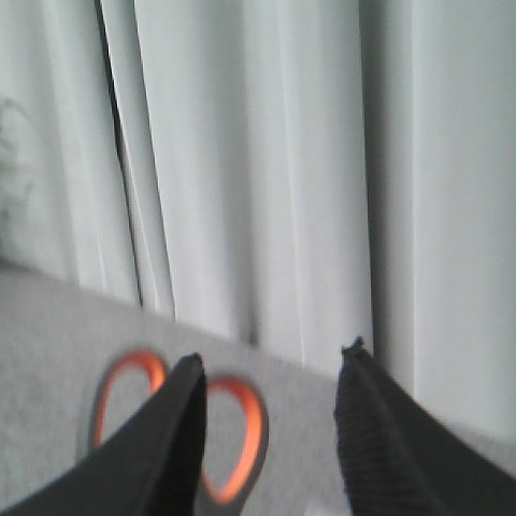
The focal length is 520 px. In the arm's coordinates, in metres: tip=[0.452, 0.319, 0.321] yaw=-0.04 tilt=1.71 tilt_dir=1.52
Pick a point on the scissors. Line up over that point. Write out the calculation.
Scissors: pixel (225, 500)
Where the gripper would land: below the picture
Offset right in the picture ≈ -0.025 m
Offset up in the picture ≈ 0.061 m
Picture right, in the arm's axes = (cos(yaw), sin(yaw)) = (cos(-0.04), sin(-0.04)) = (0.999, -0.040)
Picture up, in the arm's axes = (-sin(yaw), cos(yaw)) = (0.040, 0.999)
Move = offset right × picture right + offset up × picture up = -0.025 × (0.999, -0.040) + 0.061 × (0.040, 0.999) = (-0.023, 0.062) m
Goal = tip + move = (0.452, 0.319) + (-0.023, 0.062) = (0.429, 0.381) m
Distance to move = √((-0.023)² + 0.062²) = 0.066 m
Lined up already (within 0.02 m)? 0.066 ≥ 0.02, so no
